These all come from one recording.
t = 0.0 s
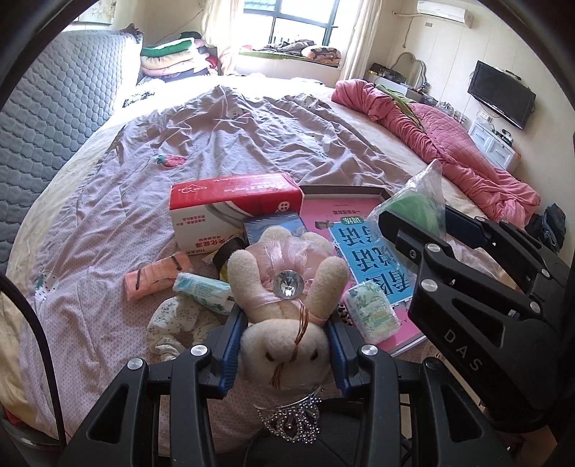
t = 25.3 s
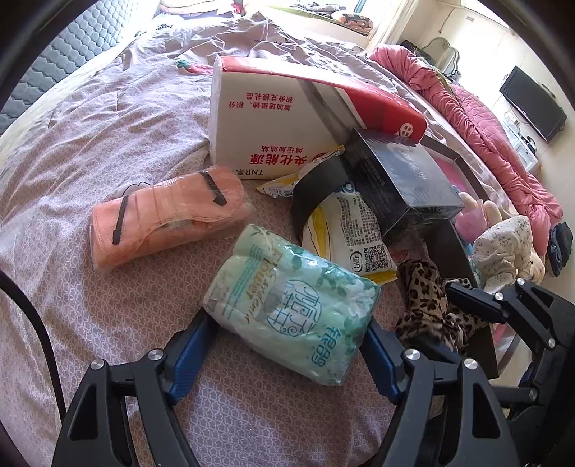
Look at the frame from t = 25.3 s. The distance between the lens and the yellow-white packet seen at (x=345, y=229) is 12.5 cm.
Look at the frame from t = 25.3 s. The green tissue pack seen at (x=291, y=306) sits 9.0 cm from the camera.
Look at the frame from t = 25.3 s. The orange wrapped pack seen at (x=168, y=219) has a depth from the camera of 10.1 cm.
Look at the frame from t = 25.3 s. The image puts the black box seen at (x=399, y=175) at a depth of 11.5 cm.
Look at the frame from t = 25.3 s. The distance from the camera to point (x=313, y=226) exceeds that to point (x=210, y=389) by 4.2 cm.
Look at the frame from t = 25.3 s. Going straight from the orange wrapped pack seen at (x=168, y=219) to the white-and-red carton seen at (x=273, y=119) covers 8.6 cm.
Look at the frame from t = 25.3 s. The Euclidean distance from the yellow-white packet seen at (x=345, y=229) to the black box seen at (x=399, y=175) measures 4.8 cm.
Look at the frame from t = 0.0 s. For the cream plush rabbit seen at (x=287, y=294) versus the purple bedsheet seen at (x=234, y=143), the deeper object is the purple bedsheet.
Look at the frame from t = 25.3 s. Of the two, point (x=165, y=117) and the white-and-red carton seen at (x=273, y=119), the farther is point (x=165, y=117).
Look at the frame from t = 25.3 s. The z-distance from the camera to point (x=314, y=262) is 9.8 cm.
